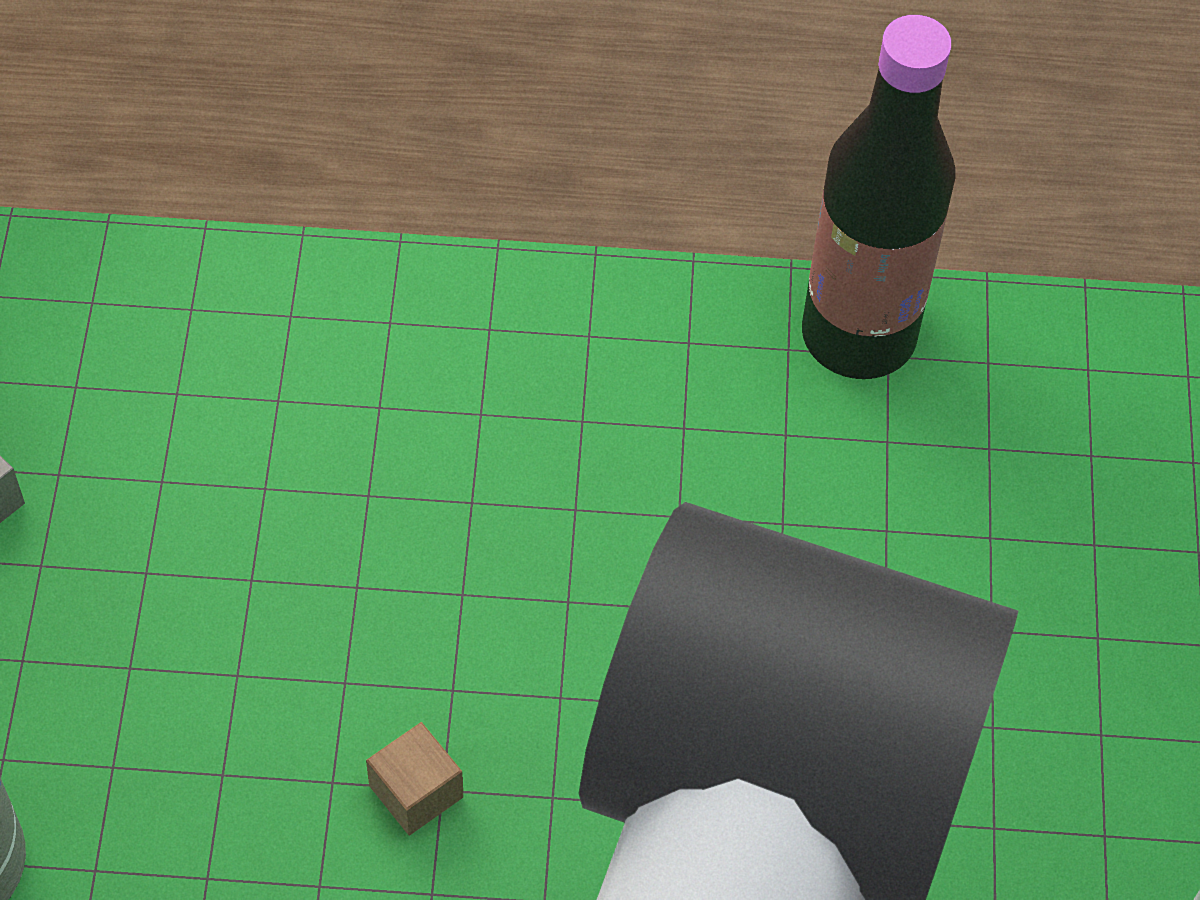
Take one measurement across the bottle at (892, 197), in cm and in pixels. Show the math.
True size ≈ 5.8 cm
Opposite edges: (825, 183), (947, 210)
Size in pixels = √((947 - 825)² + (210 - 183)²) = 125 px
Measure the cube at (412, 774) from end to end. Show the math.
True size ≈ 4.1 cm
Opposite edges: (390, 743), (440, 813)
Size in pixels = √((440 - 390)² + (813 - 743)²) = 86 px
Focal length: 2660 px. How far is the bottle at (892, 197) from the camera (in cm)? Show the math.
Distance = focal length · true size / size in pixels = 2660 · 5.8 / 125 = 123.4 cm
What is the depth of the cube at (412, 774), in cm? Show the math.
Distance = focal length · true size / size in pixels = 2660 · 4.1 / 86 = 126.8 cm
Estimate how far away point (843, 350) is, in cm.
133.1
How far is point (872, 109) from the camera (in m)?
1.201
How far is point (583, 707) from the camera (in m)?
1.252
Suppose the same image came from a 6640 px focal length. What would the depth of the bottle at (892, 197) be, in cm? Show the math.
Distance = focal length · true size / size in pixels = 6640 · 5.8 / 125 = 308.1 cm
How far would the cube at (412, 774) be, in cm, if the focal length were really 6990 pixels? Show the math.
Distance = focal length · true size / size in pixels = 6990 · 4.1 / 86 = 333.2 cm
